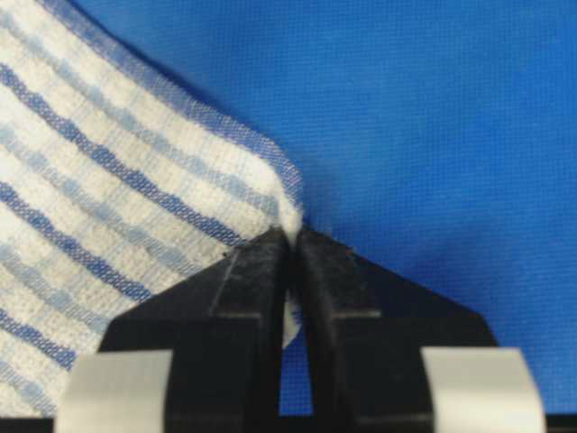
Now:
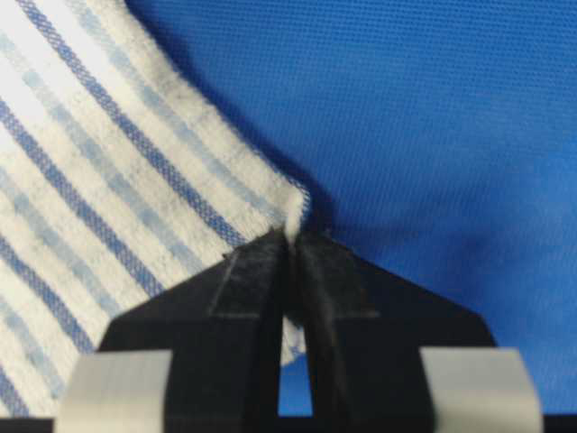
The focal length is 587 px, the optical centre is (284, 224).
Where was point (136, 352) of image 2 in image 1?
on the gripper
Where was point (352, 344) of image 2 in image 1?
on the gripper
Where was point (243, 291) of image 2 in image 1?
on the gripper
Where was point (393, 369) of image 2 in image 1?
on the gripper
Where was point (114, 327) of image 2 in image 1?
on the gripper
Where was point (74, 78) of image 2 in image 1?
out of view
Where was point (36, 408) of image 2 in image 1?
out of view
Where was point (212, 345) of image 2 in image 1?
on the gripper
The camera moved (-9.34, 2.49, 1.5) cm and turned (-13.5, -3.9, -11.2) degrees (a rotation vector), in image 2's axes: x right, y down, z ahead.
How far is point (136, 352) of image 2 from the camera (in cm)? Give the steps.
In image 1: it moves with the camera, so can't triangulate
Estimated depth: about 7.8 cm
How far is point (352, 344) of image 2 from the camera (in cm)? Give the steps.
In image 1: it moves with the camera, so can't triangulate
Estimated depth: about 8.0 cm
